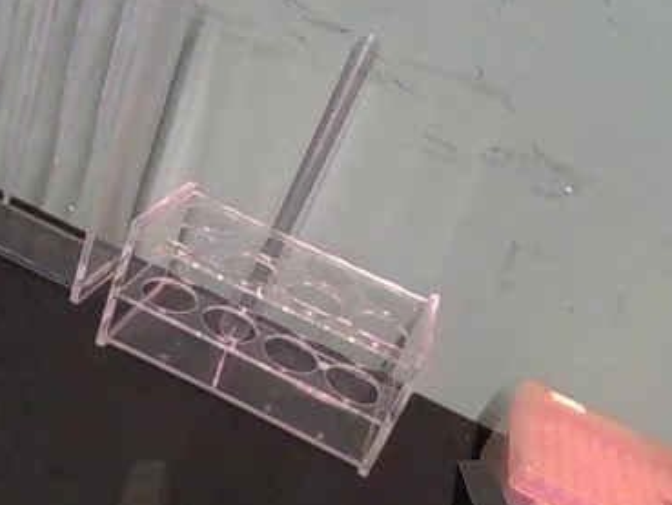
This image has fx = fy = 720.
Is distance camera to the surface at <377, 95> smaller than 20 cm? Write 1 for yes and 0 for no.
0
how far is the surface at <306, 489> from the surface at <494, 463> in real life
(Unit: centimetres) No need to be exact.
approximately 11 cm
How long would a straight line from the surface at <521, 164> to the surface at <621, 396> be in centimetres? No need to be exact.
approximately 15 cm
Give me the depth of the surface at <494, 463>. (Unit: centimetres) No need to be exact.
approximately 38 cm
